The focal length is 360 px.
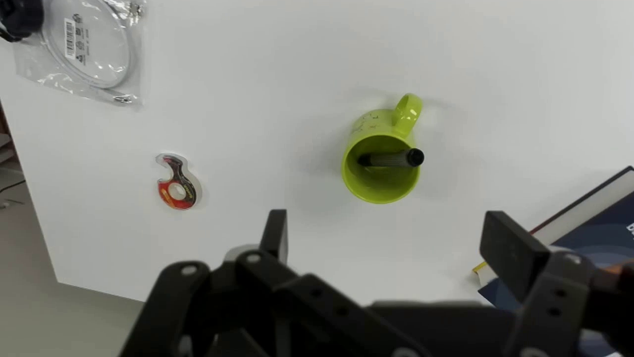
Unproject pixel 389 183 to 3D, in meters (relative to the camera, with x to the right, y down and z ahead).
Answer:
(0.088, 0.004, 0.463)

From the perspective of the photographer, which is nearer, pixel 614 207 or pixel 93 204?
pixel 614 207

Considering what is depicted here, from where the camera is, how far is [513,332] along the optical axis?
7.6 centimetres

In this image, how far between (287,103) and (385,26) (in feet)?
0.507

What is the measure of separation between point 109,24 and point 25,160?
1.017ft

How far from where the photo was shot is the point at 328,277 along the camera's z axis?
2.028ft

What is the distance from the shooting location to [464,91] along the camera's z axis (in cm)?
44.1

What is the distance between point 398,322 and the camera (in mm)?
89

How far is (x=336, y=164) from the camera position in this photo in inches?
20.27

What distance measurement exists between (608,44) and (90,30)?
62.5cm

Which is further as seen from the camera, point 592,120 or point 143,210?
point 143,210

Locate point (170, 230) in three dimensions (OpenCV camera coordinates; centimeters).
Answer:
(-25.8, 8.6, 62.5)

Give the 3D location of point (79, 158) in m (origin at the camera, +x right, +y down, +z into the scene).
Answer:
(-0.388, -0.035, 0.587)

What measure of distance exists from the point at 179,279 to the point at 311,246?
0.496 metres

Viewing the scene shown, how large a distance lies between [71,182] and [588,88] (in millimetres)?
762

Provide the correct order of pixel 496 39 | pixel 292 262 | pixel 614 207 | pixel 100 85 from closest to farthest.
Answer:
pixel 496 39
pixel 614 207
pixel 100 85
pixel 292 262

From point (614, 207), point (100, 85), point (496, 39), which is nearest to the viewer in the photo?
point (496, 39)

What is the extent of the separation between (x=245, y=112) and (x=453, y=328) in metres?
0.452

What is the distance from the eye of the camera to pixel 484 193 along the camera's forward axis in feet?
1.638

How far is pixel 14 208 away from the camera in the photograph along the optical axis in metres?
1.389

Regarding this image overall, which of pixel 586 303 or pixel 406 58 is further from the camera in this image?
pixel 406 58

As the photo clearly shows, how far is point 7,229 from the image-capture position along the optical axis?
4.226 feet

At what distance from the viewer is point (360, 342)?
0.238ft
